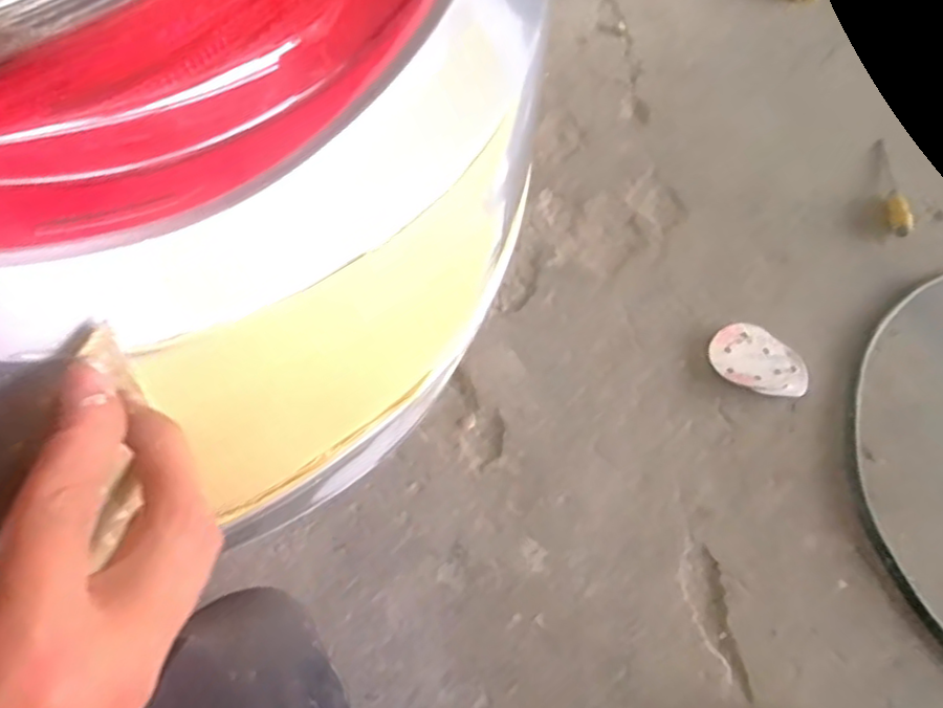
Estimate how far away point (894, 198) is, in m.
1.210
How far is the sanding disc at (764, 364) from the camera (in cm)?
100.7
